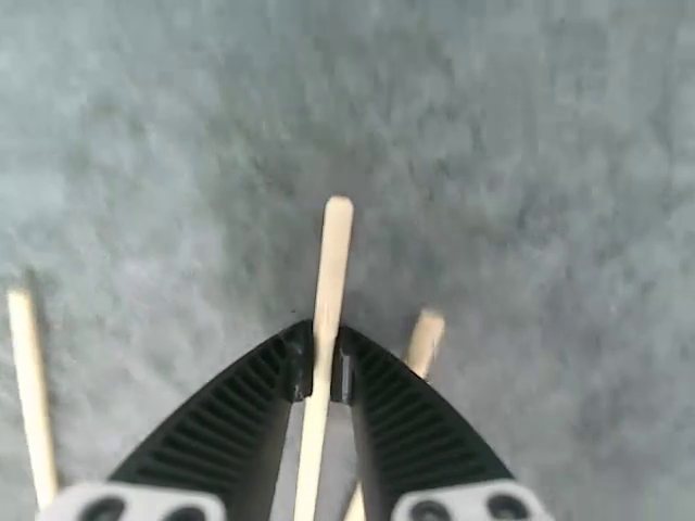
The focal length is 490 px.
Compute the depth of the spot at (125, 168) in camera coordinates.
4.3 in
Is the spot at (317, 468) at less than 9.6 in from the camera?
Yes
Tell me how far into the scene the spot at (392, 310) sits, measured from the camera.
4.6 in
